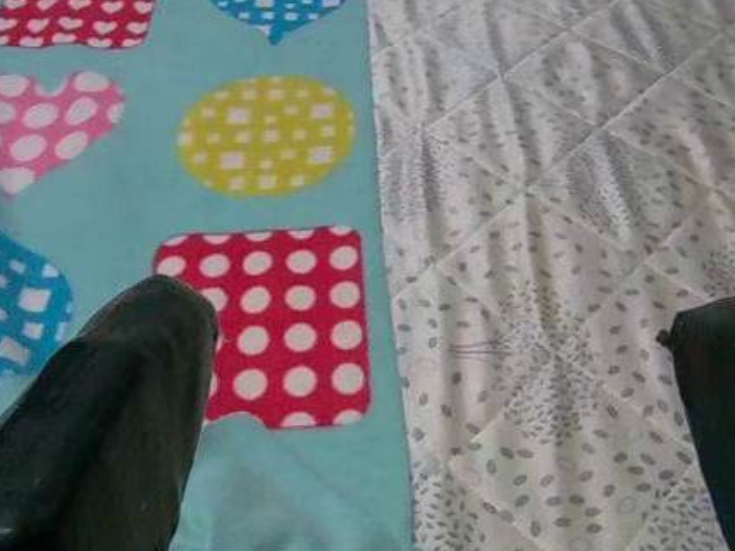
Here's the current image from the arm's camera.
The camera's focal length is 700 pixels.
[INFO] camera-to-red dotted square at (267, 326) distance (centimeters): 43.6
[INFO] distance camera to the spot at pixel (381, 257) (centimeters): 47.1
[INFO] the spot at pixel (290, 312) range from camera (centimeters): 44.2
